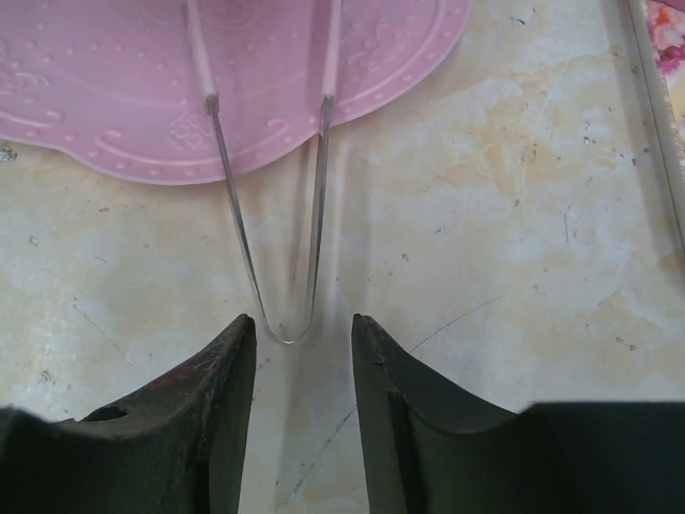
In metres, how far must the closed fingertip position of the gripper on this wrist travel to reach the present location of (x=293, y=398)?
0.034

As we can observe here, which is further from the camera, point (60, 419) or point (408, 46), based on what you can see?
point (408, 46)

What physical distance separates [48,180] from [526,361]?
19.6cm

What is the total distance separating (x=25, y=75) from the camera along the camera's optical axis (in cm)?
17.7

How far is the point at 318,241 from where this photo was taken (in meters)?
0.179

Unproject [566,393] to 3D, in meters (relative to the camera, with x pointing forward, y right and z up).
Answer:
(0.172, 0.082, -0.050)

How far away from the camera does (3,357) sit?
161mm

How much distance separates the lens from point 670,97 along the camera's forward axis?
0.656 feet

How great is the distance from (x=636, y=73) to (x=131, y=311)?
23.1cm

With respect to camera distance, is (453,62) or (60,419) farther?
(453,62)

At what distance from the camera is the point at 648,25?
200 millimetres

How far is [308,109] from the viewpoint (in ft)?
0.581

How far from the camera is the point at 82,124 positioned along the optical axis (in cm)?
17.0

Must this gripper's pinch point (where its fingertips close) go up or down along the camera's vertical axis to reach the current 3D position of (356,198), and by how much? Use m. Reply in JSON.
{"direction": "up", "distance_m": 0.044}

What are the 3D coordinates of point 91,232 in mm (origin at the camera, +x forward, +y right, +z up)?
(173, -97, 9)

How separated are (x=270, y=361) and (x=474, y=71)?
14.7cm

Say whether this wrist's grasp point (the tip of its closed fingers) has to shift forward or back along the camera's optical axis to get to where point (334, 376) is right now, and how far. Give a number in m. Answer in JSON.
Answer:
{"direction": "forward", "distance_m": 0.019}

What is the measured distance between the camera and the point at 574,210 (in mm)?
189

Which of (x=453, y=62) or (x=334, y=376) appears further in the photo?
(x=453, y=62)

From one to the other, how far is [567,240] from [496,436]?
0.534ft

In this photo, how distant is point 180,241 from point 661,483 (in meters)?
0.167

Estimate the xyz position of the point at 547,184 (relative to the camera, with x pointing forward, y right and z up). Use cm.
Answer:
(19.0, 8.2, 2.9)

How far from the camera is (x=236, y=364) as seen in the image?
0.347 ft

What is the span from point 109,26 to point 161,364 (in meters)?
0.142

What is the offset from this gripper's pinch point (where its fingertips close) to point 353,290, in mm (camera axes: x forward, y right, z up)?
(27, 16, 9)
